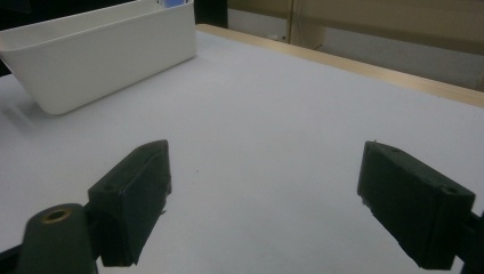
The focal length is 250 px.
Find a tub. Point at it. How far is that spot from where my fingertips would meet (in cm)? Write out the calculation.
Where the fingertips would meet: pixel (261, 151), depth ≈ 11.2 cm
Tub: pixel (107, 54), depth ≈ 33.6 cm
Forward = object depth - fingertip depth = 33.6 - 11.2 = 22.4 cm
Right of the fingertips ≈ -19.1 cm
Down from the fingertips ≈ -11.9 cm
Straight-line distance = √(forward² + right² + down²) = √(22.4² + (-19.1)² + (-11.9)²) = 31.8 cm
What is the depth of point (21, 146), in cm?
28.5
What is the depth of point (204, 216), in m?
0.211
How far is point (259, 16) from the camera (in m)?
2.139
